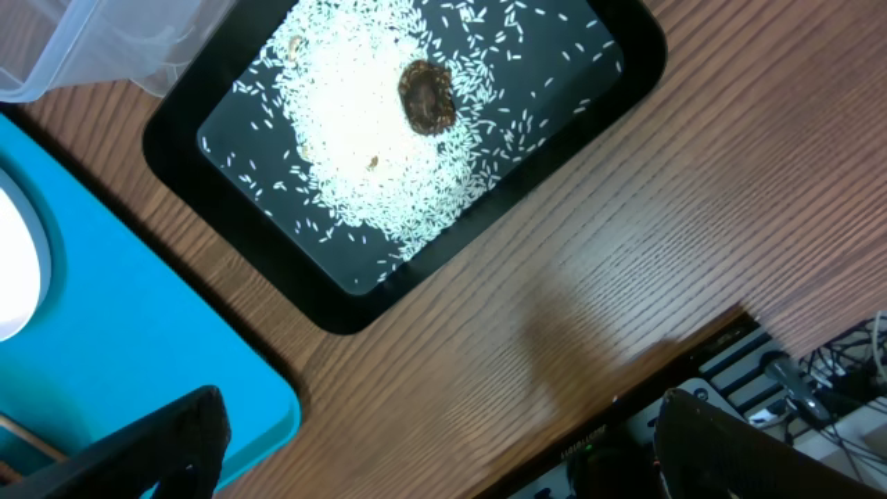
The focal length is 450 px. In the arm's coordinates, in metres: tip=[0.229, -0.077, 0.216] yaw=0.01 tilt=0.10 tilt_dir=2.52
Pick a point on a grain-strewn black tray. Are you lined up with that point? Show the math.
Grain-strewn black tray: at (322, 268)
Spot straight below the gripper: (468, 179)
Offset right in the image ~ -0.108 m
Offset up in the image ~ -0.071 m
Image right, in the arm's axes = (cos(yaw), sin(yaw)) = (cos(0.01), sin(0.01)) = (1.000, 0.010)
Image up, in the arm's axes = (-sin(yaw), cos(yaw)) = (-0.010, 1.000)
Move = offset right * image right + offset up * image up = -0.108 * (1.000, 0.010) + (-0.071) * (-0.010, 1.000) = (-0.107, -0.072) m
Target = tip + move = (0.229, -0.077) + (-0.107, -0.072) = (0.122, -0.149) m
Length of the move = sqrt((-0.107)**2 + (-0.072)**2) = 0.129 m
Lined up (within 0.02 m)? 0.129 >= 0.02, so no
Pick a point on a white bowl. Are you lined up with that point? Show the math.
White bowl: at (25, 264)
Spot straight below the gripper: (468, 179)
Offset right in the image ~ -0.346 m
Offset up in the image ~ -0.073 m
Image right, in the arm's axes = (cos(yaw), sin(yaw)) = (cos(0.01), sin(0.01)) = (1.000, 0.010)
Image up, in the arm's axes = (-sin(yaw), cos(yaw)) = (-0.010, 1.000)
Move = offset right * image right + offset up * image up = -0.346 * (1.000, 0.010) + (-0.073) * (-0.010, 1.000) = (-0.345, -0.076) m
Target = tip + move = (0.229, -0.077) + (-0.345, -0.076) = (-0.116, -0.153) m
Length of the move = sqrt((-0.345)**2 + (-0.076)**2) = 0.353 m
Lined up (within 0.02 m)? 0.353 >= 0.02, so no
